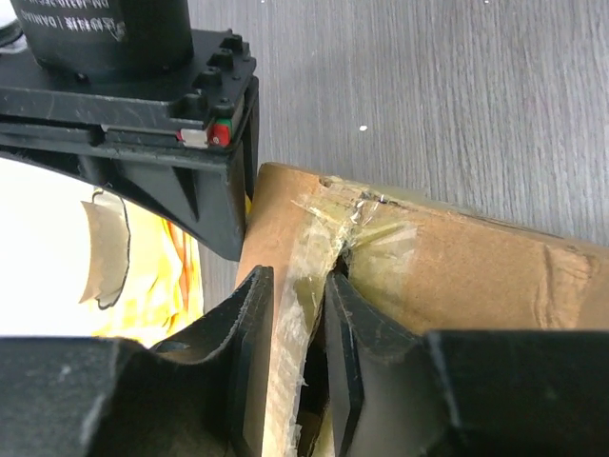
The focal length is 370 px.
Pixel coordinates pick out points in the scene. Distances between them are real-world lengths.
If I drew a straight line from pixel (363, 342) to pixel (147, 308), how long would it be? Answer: Approx. 0.398 m
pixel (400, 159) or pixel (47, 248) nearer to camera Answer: Pixel (400, 159)
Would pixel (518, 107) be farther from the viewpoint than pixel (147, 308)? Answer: No
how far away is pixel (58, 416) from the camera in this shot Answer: Approx. 0.030 m
